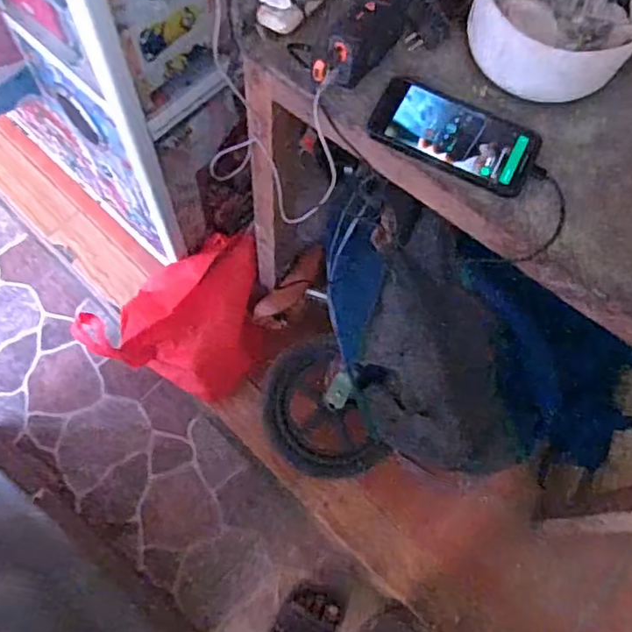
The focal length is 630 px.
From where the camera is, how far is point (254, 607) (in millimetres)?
1321

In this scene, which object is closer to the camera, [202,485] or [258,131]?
[258,131]

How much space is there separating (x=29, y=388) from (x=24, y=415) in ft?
0.197

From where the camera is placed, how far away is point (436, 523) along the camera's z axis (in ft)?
4.127

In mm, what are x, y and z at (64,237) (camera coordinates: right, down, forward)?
(-596, -187, 1465)

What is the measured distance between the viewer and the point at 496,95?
0.656 m

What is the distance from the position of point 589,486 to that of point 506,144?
80.3 cm

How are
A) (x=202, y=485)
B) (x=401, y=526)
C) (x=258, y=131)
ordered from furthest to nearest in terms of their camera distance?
(x=202, y=485) > (x=401, y=526) > (x=258, y=131)

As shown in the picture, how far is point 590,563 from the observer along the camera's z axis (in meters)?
1.232

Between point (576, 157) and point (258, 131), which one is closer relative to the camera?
point (576, 157)

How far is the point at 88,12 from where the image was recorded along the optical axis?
651 millimetres

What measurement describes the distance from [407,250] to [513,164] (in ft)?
1.452

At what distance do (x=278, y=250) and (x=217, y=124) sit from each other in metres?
0.280

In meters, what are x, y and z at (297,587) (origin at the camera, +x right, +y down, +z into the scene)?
(-0.039, 0.568, 1.325)

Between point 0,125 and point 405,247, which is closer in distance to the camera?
point 405,247

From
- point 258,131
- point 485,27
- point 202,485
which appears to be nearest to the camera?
point 485,27

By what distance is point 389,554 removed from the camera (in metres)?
1.264

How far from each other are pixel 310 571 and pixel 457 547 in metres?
0.310

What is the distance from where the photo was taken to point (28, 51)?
0.933m

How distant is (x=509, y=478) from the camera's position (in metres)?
1.225

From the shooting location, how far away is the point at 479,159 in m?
0.607

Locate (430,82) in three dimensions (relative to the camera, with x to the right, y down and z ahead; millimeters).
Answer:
(119, -243, 653)

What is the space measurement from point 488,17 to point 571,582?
106.1 centimetres
